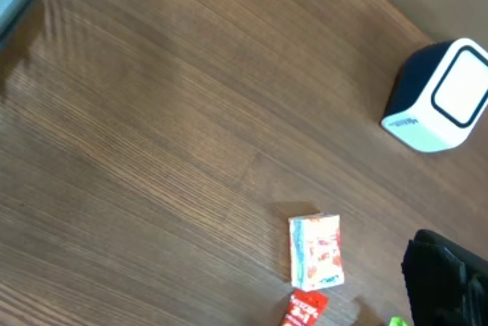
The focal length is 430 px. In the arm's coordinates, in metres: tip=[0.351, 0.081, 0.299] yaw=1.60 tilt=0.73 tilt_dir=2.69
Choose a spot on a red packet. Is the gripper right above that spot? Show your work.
Red packet: pixel (308, 304)
Going straight down, the gripper lands at: (59, 195)
Offset right in the picture ~ 0.256 m
Offset up in the picture ~ -0.114 m
Picture right, in the arm's axes = (cos(yaw), sin(yaw)) = (cos(1.60), sin(1.60)) = (-0.029, 1.000)
Picture up, in the arm's axes = (-sin(yaw), cos(yaw)) = (-1.000, -0.029)
Move = offset right * picture right + offset up * picture up = 0.256 * (-0.029, 1.000) + (-0.114) * (-1.000, -0.029) = (0.107, 0.259) m
New position = tip + move = (0.351, 0.081) + (0.107, 0.259) = (0.458, 0.340) m
Distance to move = sqrt(0.107**2 + 0.259**2) = 0.280 m
Lined up (within 0.02 m)? 0.280 >= 0.02, so no
